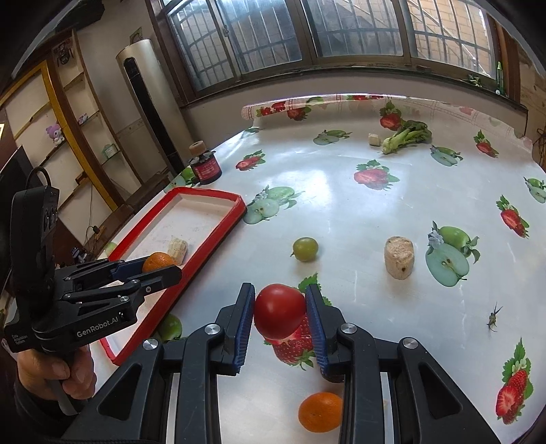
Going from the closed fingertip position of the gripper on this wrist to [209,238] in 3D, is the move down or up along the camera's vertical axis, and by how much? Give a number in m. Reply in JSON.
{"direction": "up", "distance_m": 0.032}

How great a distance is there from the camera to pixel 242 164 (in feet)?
1.48

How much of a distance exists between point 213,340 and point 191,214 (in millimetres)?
329

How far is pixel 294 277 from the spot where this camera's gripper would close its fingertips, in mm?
96

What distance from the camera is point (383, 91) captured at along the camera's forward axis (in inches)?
34.04

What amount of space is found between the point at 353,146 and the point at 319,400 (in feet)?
1.41

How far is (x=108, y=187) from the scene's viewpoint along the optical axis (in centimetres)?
148.0

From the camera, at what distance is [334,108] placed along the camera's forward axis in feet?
1.56

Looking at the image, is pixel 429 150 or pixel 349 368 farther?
pixel 429 150

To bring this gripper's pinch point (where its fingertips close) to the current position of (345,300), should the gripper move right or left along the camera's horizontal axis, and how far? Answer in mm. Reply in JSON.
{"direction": "right", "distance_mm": 64}

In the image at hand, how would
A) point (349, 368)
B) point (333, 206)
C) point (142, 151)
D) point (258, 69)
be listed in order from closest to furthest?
point (349, 368)
point (333, 206)
point (258, 69)
point (142, 151)

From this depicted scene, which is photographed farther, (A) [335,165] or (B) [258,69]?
(B) [258,69]

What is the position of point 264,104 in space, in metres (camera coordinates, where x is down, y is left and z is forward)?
(-0.357, 0.037, 0.494)

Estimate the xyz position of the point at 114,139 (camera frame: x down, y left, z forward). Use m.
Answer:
(-0.884, 1.518, 1.342)

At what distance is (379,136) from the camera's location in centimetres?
40.0

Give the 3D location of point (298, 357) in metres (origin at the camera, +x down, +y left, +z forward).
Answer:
(0.109, -0.017, 0.164)

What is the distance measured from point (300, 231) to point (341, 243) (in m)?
0.06

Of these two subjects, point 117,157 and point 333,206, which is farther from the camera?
point 117,157

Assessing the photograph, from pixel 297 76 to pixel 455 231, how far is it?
1.32m

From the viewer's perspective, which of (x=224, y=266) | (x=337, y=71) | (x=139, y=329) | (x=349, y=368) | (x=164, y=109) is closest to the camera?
(x=349, y=368)

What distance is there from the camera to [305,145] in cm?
44.0

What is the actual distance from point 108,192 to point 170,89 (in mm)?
1145

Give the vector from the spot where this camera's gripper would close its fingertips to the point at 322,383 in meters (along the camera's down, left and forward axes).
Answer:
(0.088, -0.036, 0.014)

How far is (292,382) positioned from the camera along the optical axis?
14.9 cm

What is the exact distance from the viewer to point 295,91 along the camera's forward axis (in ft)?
3.78

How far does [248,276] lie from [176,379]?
141mm

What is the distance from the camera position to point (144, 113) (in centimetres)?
136.1
